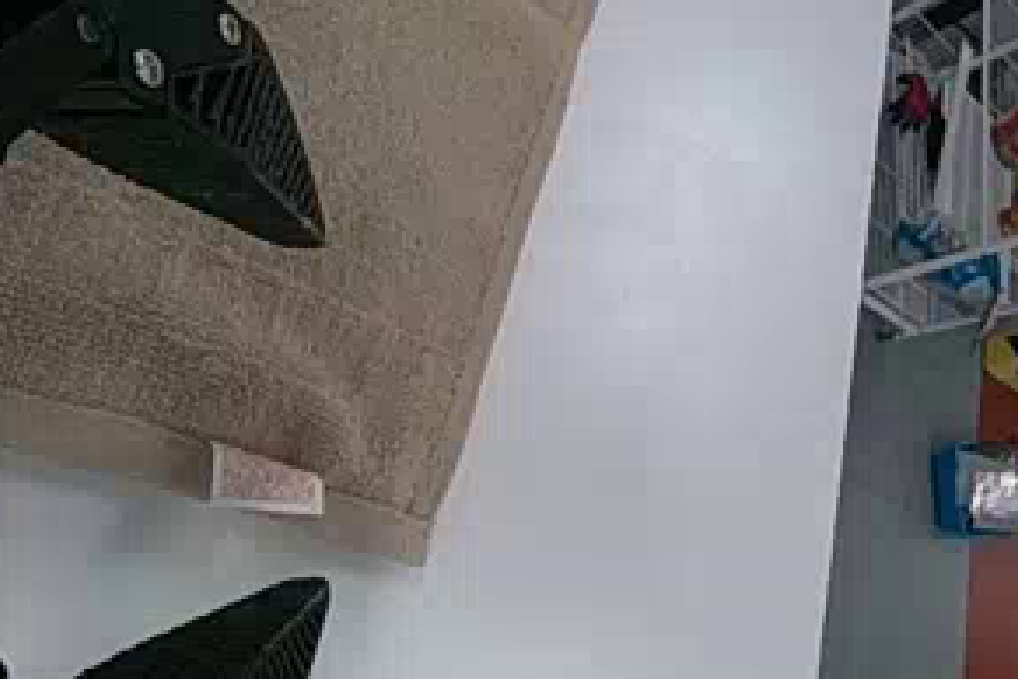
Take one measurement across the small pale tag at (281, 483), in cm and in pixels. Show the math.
Actual size ~ 2.8 cm
Edges: (215, 475), (322, 488)
Apparent size = sqrt((322 - 215)**2 + (488 - 475)**2) = 108 px
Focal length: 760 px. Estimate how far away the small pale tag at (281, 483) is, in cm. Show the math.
Distance = focal length * actual size / apparent size = 760 * 2.8 / 108 = 19.7 cm
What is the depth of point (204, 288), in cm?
20.4
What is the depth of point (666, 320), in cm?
31.2
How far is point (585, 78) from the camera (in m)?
0.303
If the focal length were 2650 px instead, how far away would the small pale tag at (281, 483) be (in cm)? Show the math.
Distance = focal length * actual size / apparent size = 2650 * 2.8 / 108 = 68.7 cm
